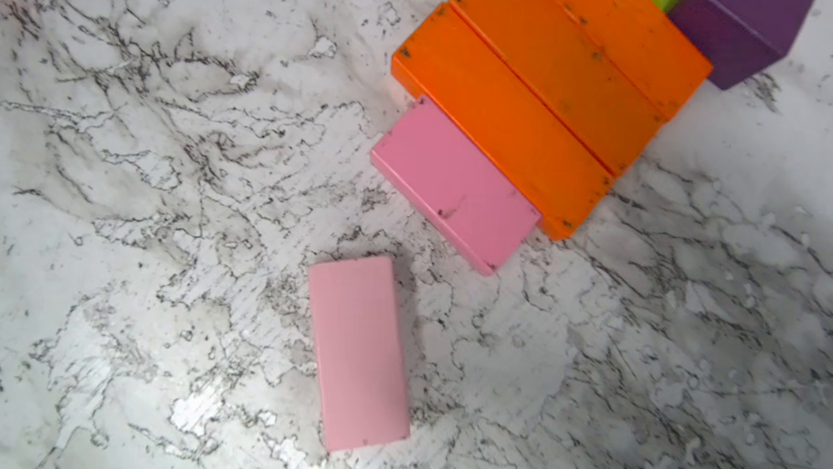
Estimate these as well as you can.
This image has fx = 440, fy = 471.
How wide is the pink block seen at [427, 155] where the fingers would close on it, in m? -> About 0.030 m.
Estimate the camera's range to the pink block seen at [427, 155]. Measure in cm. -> About 15.9 cm.
